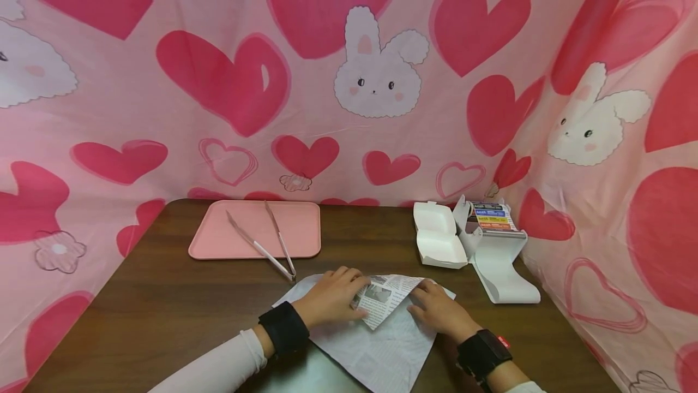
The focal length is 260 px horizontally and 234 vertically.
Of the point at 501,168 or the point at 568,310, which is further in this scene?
the point at 501,168

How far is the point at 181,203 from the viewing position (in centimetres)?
74.4

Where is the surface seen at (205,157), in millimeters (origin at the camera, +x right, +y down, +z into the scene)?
(-371, -108, 638)

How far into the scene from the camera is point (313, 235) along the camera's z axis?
673mm

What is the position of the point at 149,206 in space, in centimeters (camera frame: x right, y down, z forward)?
(-52.3, 2.7, 65.3)

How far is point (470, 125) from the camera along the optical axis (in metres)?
0.606

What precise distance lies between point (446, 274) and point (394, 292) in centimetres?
19.1

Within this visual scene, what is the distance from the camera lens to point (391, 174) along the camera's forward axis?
709mm

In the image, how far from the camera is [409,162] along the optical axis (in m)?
0.676

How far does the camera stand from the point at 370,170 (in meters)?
0.691

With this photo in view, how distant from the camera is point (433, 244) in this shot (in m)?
0.684

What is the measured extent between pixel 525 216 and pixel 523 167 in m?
0.161

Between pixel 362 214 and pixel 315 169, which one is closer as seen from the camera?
pixel 315 169

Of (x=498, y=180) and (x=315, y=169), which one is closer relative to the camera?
(x=315, y=169)

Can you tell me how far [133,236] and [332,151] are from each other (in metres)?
0.520

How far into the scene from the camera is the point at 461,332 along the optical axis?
0.429 meters

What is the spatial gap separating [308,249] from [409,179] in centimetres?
35.2

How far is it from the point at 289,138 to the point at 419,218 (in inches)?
17.63

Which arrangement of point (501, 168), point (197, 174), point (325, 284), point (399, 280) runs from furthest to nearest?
point (501, 168)
point (197, 174)
point (399, 280)
point (325, 284)

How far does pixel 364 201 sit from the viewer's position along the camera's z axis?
0.823m

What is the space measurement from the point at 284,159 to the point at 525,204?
65.1 cm

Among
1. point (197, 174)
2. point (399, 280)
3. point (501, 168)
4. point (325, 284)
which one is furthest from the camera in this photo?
point (501, 168)

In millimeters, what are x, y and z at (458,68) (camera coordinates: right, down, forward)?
(207, -281, 506)
